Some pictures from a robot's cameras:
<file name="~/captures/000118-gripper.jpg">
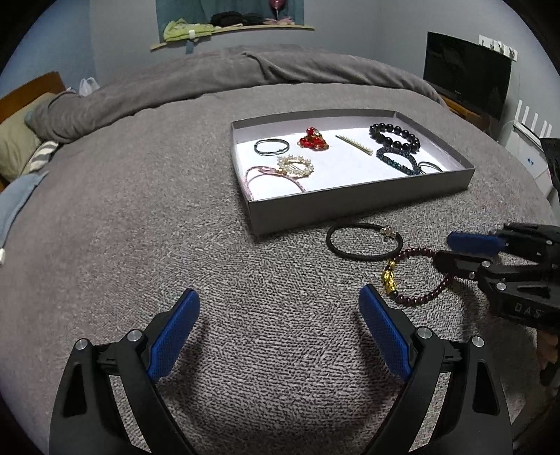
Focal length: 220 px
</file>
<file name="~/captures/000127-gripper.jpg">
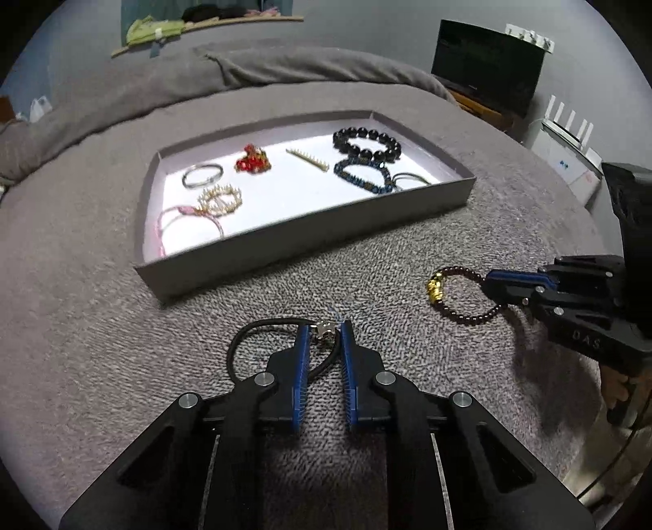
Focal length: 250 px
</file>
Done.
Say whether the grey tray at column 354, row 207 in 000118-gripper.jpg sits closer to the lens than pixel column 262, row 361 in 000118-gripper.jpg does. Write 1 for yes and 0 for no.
0
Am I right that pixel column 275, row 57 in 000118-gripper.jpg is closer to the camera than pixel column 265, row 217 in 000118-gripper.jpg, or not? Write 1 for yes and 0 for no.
0
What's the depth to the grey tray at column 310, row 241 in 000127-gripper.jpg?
The camera is separated from the grey tray at column 310, row 241 in 000127-gripper.jpg by 162 mm.
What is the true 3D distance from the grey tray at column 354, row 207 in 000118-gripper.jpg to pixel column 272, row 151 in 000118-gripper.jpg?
Measured point to point, the grey tray at column 354, row 207 in 000118-gripper.jpg and pixel column 272, row 151 in 000118-gripper.jpg are 139 mm apart.
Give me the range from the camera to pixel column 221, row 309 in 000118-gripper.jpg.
Pixel column 221, row 309 in 000118-gripper.jpg lies at roughly 134 mm from the camera.
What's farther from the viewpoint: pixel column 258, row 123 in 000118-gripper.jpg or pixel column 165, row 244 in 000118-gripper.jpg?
Depth comparison of pixel column 258, row 123 in 000118-gripper.jpg and pixel column 165, row 244 in 000118-gripper.jpg: the farther is pixel column 258, row 123 in 000118-gripper.jpg.
